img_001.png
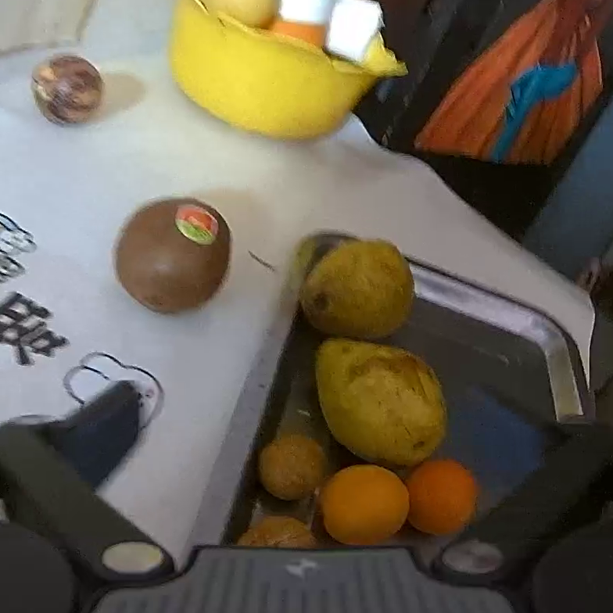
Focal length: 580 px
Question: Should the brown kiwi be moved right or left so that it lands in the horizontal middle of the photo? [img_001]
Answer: right

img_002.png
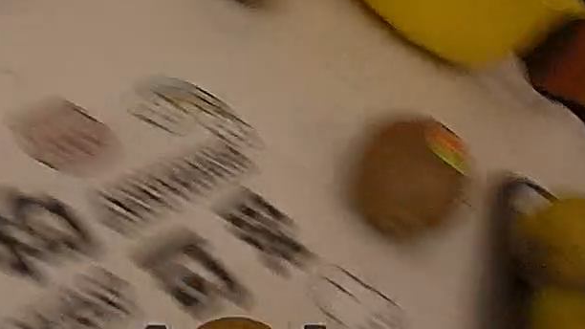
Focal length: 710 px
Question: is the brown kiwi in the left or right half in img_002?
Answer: right

